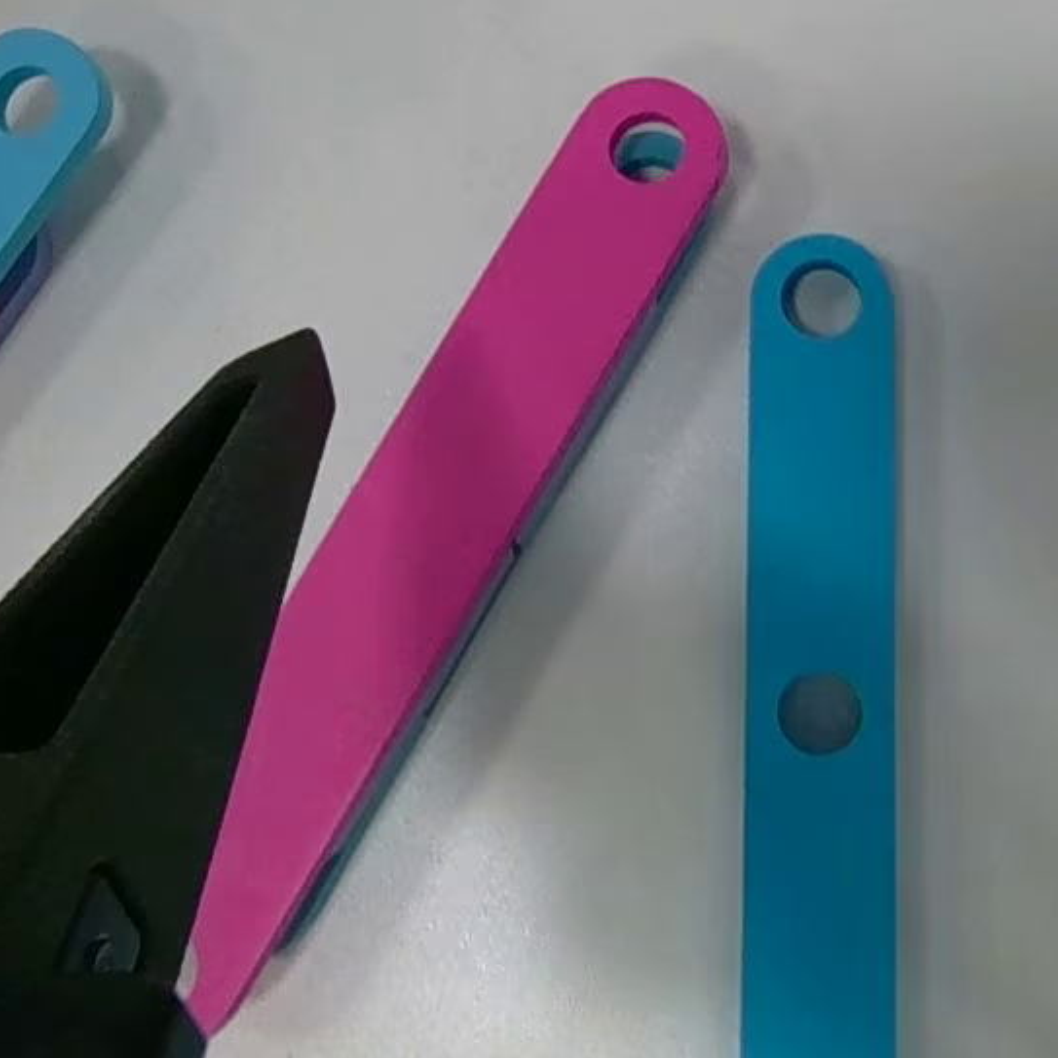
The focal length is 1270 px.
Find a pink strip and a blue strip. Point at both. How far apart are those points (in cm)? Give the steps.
Pink strip: at (474, 482), depth ≈ 15.5 cm
Blue strip: at (817, 638), depth ≈ 15.2 cm
Difference in the image plane ≈ 4.5 cm
Depth difference = 15.5 - 15.2 = 0.3 cm
Distance = sqrt(difference in the image plane^2 + depth difference^2) = sqrt(4.5^2 + 0.3^2) = 4.5 cm
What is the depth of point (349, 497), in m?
0.155
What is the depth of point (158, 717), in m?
0.088
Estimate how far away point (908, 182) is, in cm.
17.0
